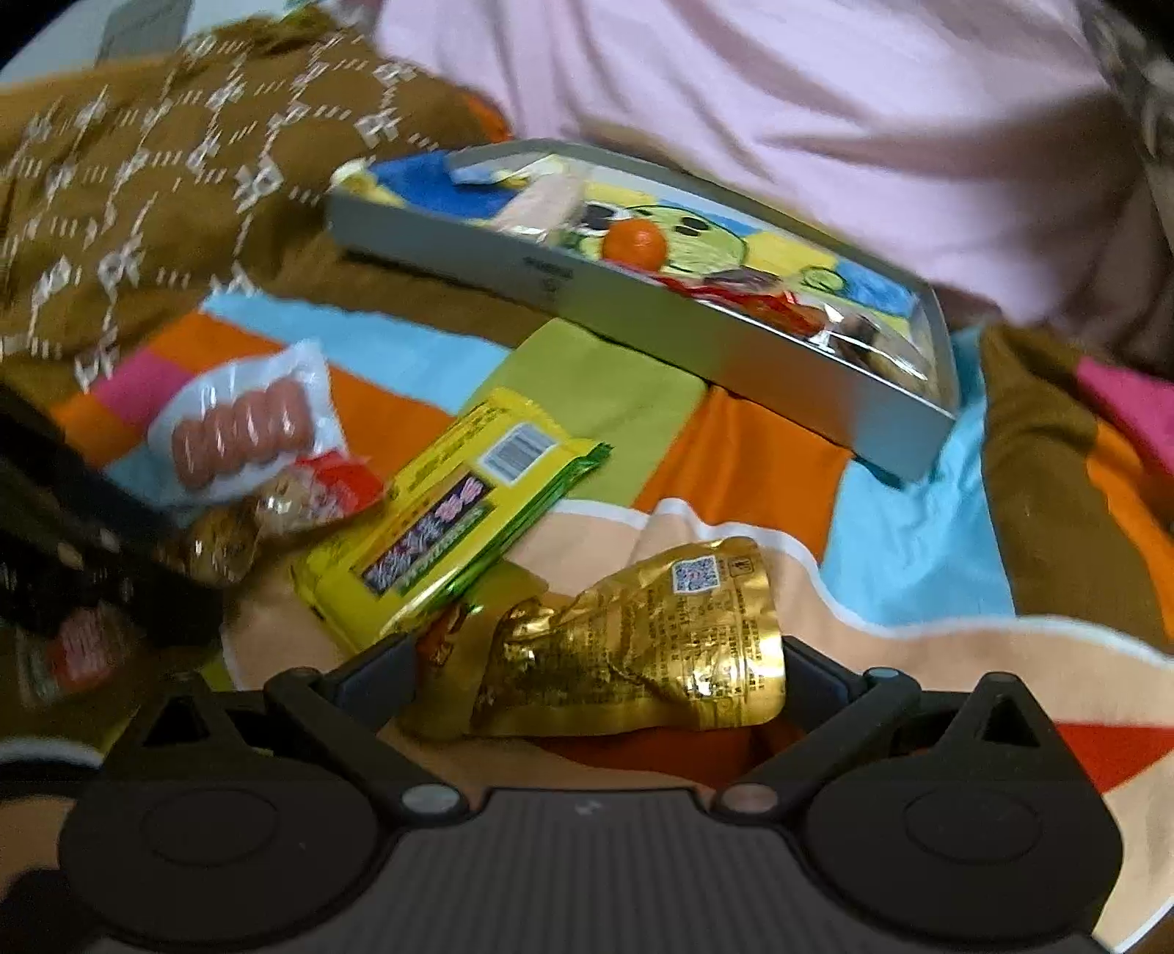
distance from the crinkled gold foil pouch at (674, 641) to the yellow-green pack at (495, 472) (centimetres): 8.3
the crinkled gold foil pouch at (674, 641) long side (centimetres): 8.0
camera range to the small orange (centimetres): 25.3
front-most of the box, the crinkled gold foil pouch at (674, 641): crinkled gold foil pouch
